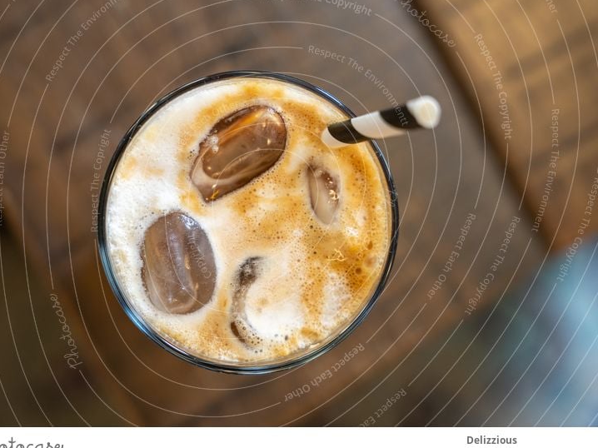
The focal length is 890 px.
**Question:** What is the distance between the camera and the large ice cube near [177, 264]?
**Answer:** 0.243 meters.

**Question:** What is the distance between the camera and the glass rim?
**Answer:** 0.244 meters.

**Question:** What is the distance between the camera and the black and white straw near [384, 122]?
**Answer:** 0.220 meters.

